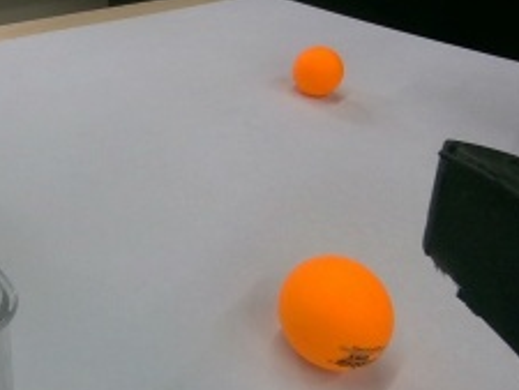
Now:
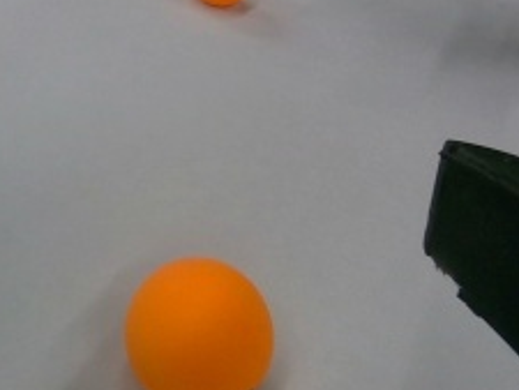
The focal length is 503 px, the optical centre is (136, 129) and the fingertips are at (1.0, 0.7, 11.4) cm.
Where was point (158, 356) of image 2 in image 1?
[308, 316]
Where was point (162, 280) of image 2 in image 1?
[307, 267]
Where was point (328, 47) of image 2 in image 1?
[415, 131]
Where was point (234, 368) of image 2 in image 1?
[368, 326]
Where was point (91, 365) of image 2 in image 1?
[244, 337]
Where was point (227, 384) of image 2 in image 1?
[363, 337]
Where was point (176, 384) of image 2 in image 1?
[323, 335]
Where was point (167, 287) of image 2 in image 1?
[311, 270]
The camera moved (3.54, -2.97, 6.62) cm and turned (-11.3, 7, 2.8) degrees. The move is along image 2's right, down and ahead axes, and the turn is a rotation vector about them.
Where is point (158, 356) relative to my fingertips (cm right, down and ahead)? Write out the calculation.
Same point in image 1: (308, 316)
Lens distortion: small
With the camera's turn undone = (308, 316) rotated by (11.3, -7, -2.8) degrees = (241, 199)
Disparity in y = 199 - 356 = -157 px
Pixels from centre = 199 - 129 = 70 px
Depth = (focal length * move down - pixels from centre * move ahead) / disparity = (503 * (-2.97) - 70 * 6.62) / (-157) = (-1493.91 - 463.4) / (-157) = -1957.31 / (-157) = 12.5 cm
Right of the camera = (x - centre x) * depth / focal length = (158 - 136) * 12.5 / 503 = 0.5 cm
Down from the camera = (y - centre y) * depth / focal length = (356 - 129) * 12.5 / 503 = 5.6 cm
From the fingertips = (right, down, depth) - fingertips = (0.5, 5.6, 12.5) - (1.0, 0.7, 11.4) = (-0.5, 4.9, 1.1) cm
Between the fingers? no
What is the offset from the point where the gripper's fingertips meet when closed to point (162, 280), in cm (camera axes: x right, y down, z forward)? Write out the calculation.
Same point in image 1: (307, 267)
Lens distortion: small
With the camera's turn undone = (307, 267) rotated by (11.3, -7, -2.8) degrees = (240, 155)
Disparity in y = 155 - 280 = -125 px
Pixels from centre = 155 - 129 = 26 px
Depth = (focal length * move down - pixels from centre * move ahead) / disparity = (503 * (-2.97) - 26 * 6.62) / (-125) = (-1493.91 - 172.12) / (-125) = -1666.03 / (-125) = 13.3 cm
Right of the camera = (x - centre x) * depth / focal length = (162 - 136) * 13.3 / 503 = 0.7 cm
Down from the camera = (y - centre y) * depth / focal length = (280 - 129) * 13.3 / 503 = 4.0 cm
From the fingertips = (right, down, depth) - fingertips = (0.7, 4.0, 13.3) - (1.0, 0.7, 11.4) = (-0.3, 3.3, 1.9) cm
Between the fingers? no
